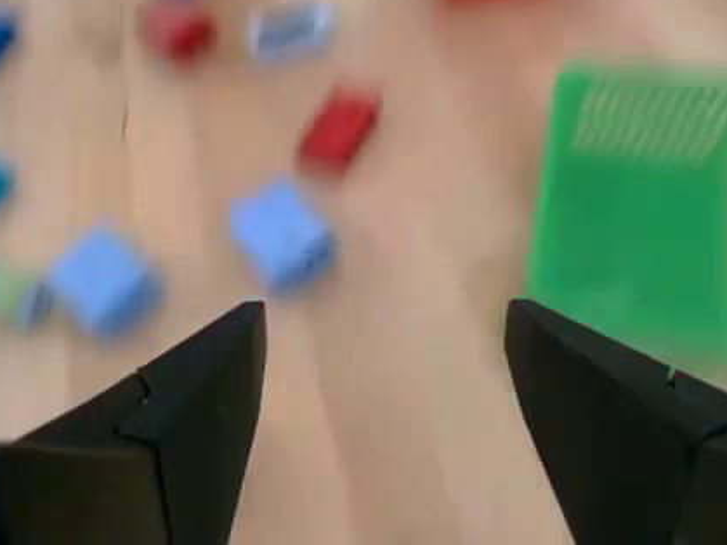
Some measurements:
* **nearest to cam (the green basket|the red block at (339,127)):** the green basket
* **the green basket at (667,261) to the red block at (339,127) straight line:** 8 in
